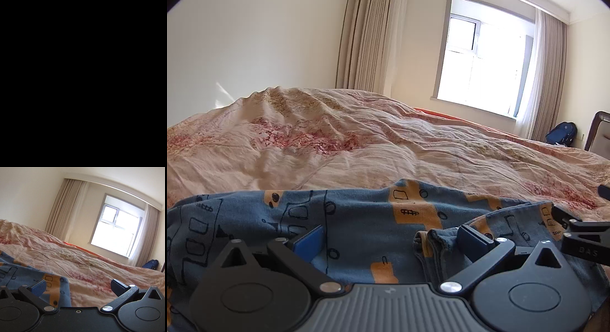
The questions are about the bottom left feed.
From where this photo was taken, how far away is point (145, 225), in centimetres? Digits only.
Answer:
245.0
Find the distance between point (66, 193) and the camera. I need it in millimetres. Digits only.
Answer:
2665
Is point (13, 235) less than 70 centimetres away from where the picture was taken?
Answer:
yes
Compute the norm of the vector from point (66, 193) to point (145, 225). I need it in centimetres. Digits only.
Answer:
249.9
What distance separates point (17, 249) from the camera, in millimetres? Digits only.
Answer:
313
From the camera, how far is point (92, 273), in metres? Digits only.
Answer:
0.351
